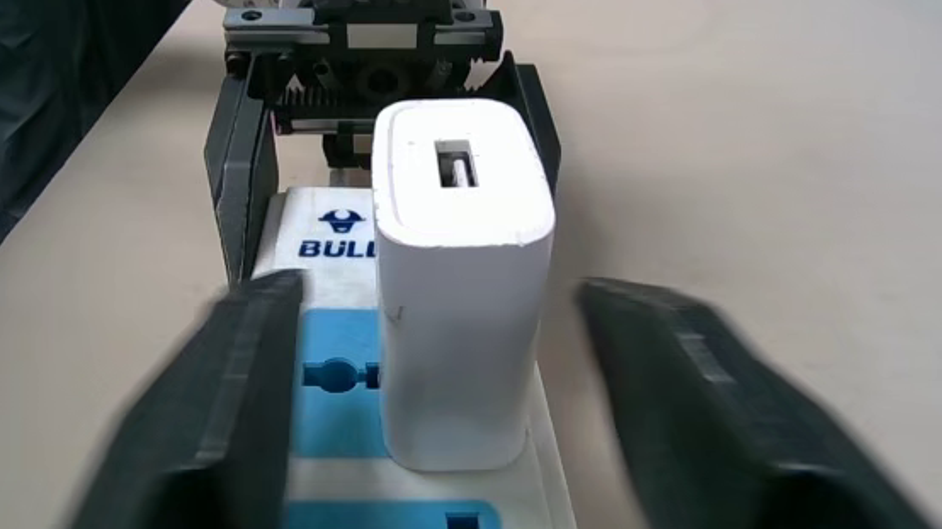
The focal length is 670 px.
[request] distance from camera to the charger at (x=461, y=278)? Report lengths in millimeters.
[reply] 88mm, roughly.
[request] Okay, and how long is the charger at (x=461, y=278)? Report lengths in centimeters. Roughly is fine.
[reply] Around 6cm long.
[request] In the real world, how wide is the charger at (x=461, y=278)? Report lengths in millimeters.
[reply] roughly 22mm
